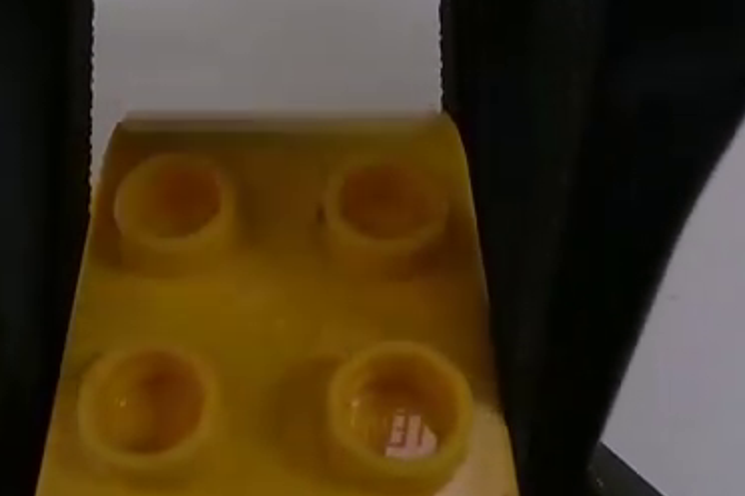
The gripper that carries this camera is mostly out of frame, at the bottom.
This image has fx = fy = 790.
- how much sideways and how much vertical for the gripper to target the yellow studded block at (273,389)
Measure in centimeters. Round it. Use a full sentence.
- The in-plane displacement between the gripper axis and the yellow studded block at (273,389) amounts to 0 cm to the left and 3 cm up.
